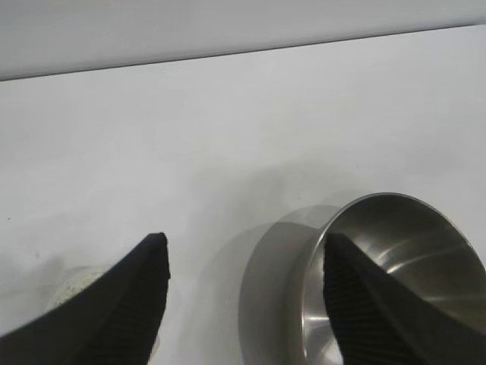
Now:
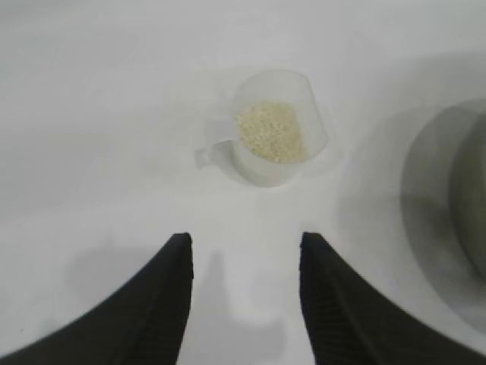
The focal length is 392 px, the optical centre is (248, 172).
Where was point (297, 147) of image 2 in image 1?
hidden
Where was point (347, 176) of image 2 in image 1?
[187, 320]
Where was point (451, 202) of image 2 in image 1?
[282, 323]
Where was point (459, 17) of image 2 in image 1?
[275, 131]
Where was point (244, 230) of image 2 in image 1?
out of view
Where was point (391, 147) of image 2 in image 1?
[227, 276]
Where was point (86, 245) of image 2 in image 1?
out of view
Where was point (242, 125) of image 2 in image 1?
hidden
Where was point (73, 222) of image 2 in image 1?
out of view
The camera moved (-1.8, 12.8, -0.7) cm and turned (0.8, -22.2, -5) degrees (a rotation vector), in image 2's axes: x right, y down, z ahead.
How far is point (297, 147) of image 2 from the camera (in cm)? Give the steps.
Same point in image 1: hidden, so can't triangulate
Depth by eye: about 30.1 cm
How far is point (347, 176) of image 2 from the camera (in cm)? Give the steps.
Same point in image 1: (187, 320)
Lens distortion: small
Without the rotation = (187, 320) rotated by (-0.8, 22.2, 5) degrees = (328, 329)
Parallax in y = 329 - 176 = 153 px
Pixels from centre = 329 - 172 = 157 px
Depth = (focal length * move down - pixels from centre * move ahead) / parallax = (392 * 12.8 - 157 * (-0.7)) / 153 = (5017.6 - (-109.9)) / 153 = 5127.5 / 153 = 33.5 cm
